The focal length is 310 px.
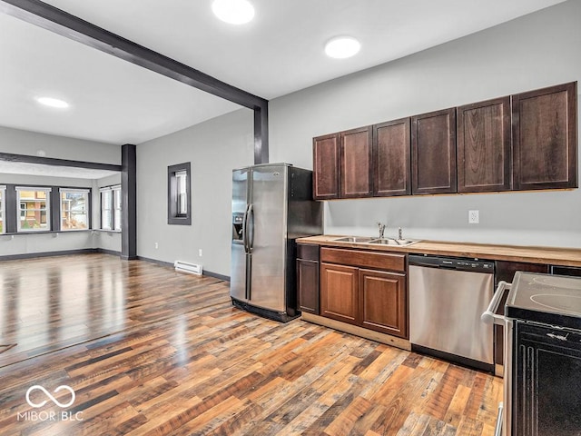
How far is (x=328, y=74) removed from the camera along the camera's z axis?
3.57 meters

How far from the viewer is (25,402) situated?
1907mm

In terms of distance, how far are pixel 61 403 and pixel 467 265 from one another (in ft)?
9.39

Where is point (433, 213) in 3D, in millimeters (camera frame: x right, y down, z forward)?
(1375, -48, 2967)

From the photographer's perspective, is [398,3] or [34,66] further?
[34,66]

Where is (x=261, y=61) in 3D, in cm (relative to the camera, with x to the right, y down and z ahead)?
(-30, -166, 327)

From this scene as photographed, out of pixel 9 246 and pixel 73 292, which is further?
pixel 9 246

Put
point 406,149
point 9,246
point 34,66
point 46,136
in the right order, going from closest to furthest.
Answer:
point 406,149, point 34,66, point 46,136, point 9,246

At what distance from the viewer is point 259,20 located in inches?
102

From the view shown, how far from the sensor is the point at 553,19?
240cm

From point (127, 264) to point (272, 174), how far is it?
499cm

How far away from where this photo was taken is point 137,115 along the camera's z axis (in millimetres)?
5184

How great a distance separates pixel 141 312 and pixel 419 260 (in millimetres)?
3076

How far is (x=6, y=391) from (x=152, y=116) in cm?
433

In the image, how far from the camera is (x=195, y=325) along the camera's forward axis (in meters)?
3.19

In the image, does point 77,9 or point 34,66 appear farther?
point 34,66

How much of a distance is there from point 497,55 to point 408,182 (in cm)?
128

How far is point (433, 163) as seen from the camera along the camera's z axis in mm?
2703

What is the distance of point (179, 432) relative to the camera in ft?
5.41

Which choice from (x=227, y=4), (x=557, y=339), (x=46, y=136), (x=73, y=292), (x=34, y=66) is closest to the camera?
(x=557, y=339)

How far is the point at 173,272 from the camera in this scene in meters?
5.82

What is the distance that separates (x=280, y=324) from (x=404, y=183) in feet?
6.26

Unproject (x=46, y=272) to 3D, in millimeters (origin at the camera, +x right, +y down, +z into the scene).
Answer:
(-4809, 1066, 6086)
